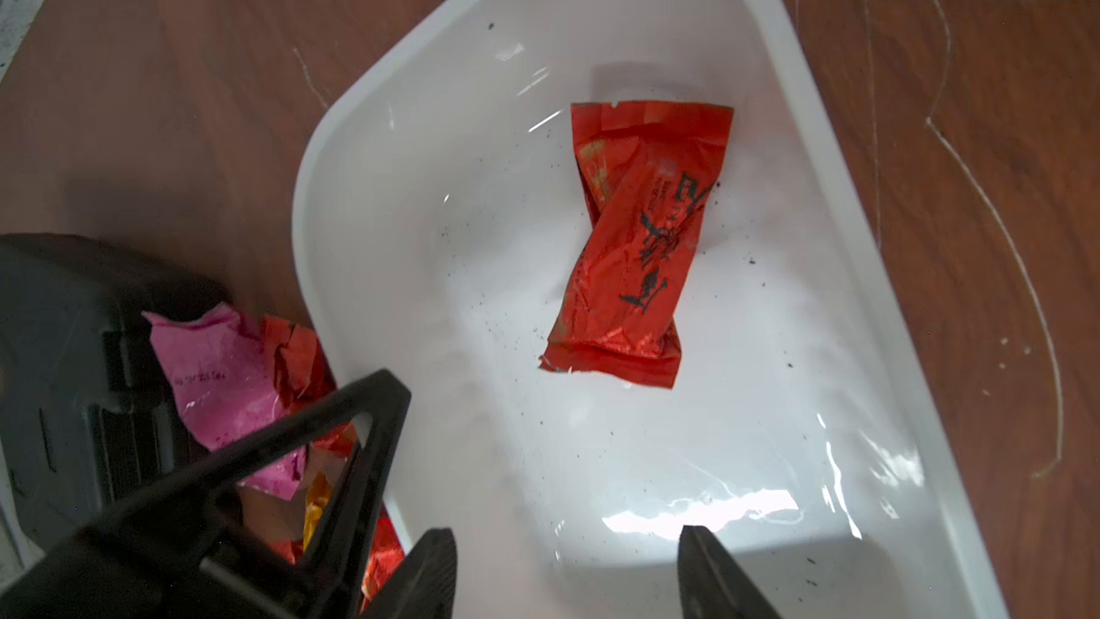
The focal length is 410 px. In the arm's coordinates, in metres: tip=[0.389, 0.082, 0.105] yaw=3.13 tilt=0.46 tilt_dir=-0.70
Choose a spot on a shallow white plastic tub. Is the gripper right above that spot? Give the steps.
Shallow white plastic tub: pixel (791, 449)
Where the gripper would land: (650, 407)
Error right in the image ≈ 0.055 m
Error up in the image ≈ -0.008 m
Image right, in the arm's axes = (cos(yaw), sin(yaw)) = (cos(3.13), sin(3.13)) = (-1.000, 0.012)
Image up, in the arm's axes = (-sin(yaw), cos(yaw)) = (-0.012, -1.000)
Move = error right × image right + error up × image up = 0.055 × (-1.000, 0.012) + (-0.008) × (-0.012, -1.000) = (-0.055, 0.009) m
Goal = tip + move = (0.389, 0.082) + (-0.055, 0.009) = (0.334, 0.091) m
Length of the move = √((-0.055)² + 0.009²) = 0.056 m
Lined up (within 0.02 m)? 0.056 ≥ 0.02, so no
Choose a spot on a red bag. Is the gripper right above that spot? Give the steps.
Red bag: pixel (648, 147)
Where the gripper would land: (650, 407)
Error right in the image ≈ 0.001 m
Error up in the image ≈ 0.095 m
Image right, in the arm's axes = (cos(yaw), sin(yaw)) = (cos(3.13), sin(3.13)) = (-1.000, 0.012)
Image up, in the arm's axes = (-sin(yaw), cos(yaw)) = (-0.012, -1.000)
Move = error right × image right + error up × image up = 0.001 × (-1.000, 0.012) + 0.095 × (-0.012, -1.000) = (-0.002, -0.095) m
Goal = tip + move = (0.389, 0.082) + (-0.002, -0.095) = (0.387, -0.013) m
Length of the move = √((-0.002)² + (-0.095)²) = 0.095 m
Lined up (within 0.02 m)? 0.095 ≥ 0.02, so no
